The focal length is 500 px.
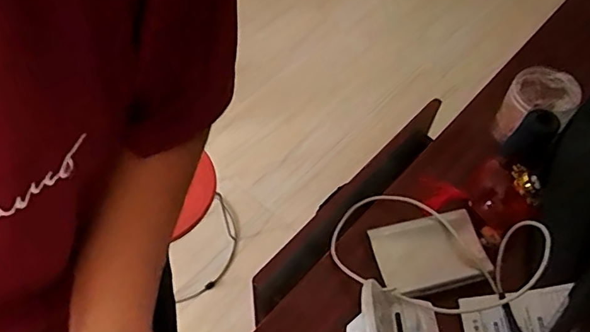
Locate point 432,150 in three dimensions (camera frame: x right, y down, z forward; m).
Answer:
(0.189, -0.022, 0.686)

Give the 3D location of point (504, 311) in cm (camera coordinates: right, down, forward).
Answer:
(22.5, 15.7, 53.7)

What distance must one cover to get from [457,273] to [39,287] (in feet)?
1.423

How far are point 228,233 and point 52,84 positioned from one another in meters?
1.229

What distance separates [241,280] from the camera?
1388mm

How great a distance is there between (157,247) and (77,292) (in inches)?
2.01

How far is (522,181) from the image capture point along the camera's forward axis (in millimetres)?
559

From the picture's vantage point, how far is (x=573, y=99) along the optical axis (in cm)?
62.0

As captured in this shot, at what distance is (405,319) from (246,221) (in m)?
0.971

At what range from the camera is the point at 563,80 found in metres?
0.624

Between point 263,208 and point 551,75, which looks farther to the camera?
point 263,208

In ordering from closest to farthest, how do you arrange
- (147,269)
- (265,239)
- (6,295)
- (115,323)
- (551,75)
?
1. (6,295)
2. (115,323)
3. (147,269)
4. (551,75)
5. (265,239)

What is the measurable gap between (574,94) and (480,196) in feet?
0.600

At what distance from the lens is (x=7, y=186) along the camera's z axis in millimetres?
211

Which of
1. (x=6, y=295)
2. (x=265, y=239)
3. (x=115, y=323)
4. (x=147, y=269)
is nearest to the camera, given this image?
(x=6, y=295)

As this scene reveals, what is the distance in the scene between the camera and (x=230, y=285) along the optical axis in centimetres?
139.2

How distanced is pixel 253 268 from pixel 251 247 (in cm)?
5.7

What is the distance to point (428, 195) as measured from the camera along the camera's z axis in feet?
2.153

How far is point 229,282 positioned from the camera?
4.607 feet

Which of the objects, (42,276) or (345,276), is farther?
(345,276)

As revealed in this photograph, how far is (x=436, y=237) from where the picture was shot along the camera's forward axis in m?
0.577

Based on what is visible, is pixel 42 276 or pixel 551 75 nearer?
pixel 42 276

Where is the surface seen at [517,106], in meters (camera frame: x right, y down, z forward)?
(0.284, -0.076, 0.638)
